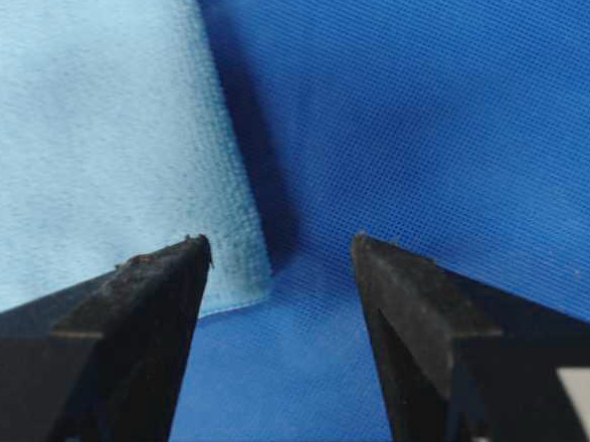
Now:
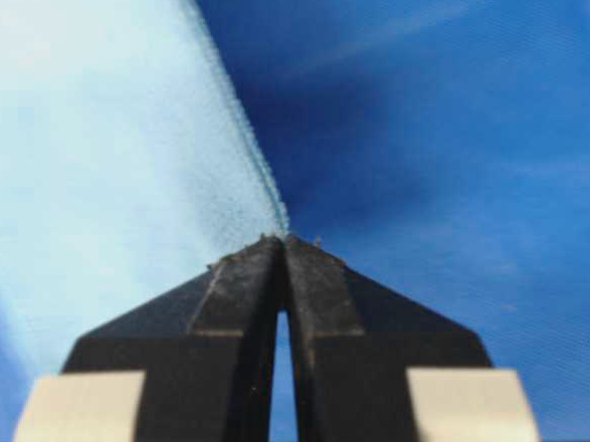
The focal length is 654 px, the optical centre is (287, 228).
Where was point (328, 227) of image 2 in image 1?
[377, 175]
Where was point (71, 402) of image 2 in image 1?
out of view
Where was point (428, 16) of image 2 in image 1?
out of view
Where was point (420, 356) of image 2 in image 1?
on the gripper
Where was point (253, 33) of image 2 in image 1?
out of view
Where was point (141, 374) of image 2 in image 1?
on the gripper
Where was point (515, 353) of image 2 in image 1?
out of view
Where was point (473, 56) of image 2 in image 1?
out of view
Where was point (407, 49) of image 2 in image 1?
out of view
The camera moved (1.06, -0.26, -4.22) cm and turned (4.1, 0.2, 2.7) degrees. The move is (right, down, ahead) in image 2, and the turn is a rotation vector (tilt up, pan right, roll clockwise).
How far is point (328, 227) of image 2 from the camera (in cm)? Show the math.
In image 1: (377, 175)
Lens distortion: small
With the camera's turn undone = (377, 175) rotated by (-4.1, -0.2, -2.7) degrees = (373, 218)
Disparity in x = 373 - 328 = 45 px
Pixels from centre = 373 - 287 = 86 px
Depth = (focal length * move right - pixels from centre * move ahead) / disparity = (654 * 1.06 - 86 * (-4.22)) / 45 = (693.24 - (-362.92)) / 45 = 1056.16 / 45 = 23.5 cm
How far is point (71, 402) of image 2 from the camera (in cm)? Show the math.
In image 1: out of view, so can't triangulate
Depth ≈ 7.1 cm
